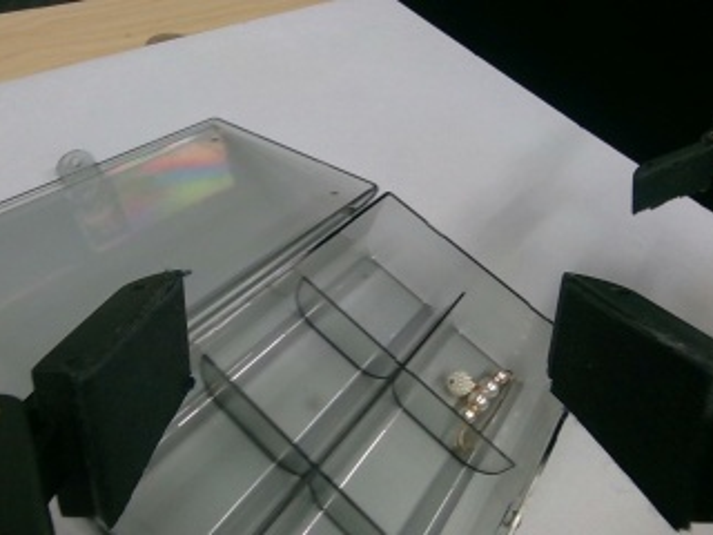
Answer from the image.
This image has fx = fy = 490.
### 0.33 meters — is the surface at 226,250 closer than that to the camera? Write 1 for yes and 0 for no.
1

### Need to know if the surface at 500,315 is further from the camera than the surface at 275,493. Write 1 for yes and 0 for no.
1

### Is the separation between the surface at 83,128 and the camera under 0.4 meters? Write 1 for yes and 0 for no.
1

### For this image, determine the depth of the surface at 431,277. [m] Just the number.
0.255

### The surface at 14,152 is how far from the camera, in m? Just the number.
0.237

